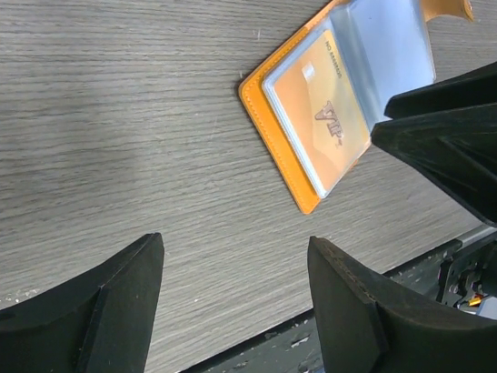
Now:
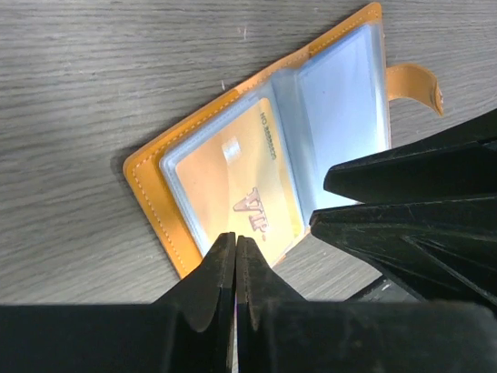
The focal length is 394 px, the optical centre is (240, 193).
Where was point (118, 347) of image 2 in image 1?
on the gripper
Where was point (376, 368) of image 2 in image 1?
on the gripper
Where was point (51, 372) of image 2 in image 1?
on the gripper
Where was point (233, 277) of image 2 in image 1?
on the gripper
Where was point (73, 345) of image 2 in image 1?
on the gripper
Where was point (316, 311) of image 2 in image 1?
on the gripper
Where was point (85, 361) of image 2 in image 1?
on the gripper
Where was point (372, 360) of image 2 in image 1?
on the gripper
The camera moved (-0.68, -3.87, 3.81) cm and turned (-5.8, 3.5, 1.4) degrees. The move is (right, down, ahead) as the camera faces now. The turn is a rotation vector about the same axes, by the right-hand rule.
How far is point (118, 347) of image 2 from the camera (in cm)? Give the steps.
Same point in image 1: it moves with the camera, so can't triangulate
Depth by eye ≈ 3.1 cm
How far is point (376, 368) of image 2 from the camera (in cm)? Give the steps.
Same point in image 1: it moves with the camera, so can't triangulate
Depth by eye ≈ 3.0 cm
